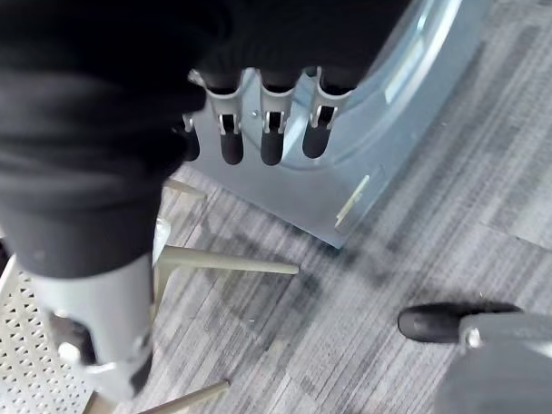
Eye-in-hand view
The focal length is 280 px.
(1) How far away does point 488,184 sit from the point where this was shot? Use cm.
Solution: 49.7
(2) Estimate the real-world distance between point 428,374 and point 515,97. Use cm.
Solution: 50.2
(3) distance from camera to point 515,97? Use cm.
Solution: 51.5
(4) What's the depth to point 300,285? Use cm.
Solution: 59.7
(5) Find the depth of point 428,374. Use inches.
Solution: 18.6
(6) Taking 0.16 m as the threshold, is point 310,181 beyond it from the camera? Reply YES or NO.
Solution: YES
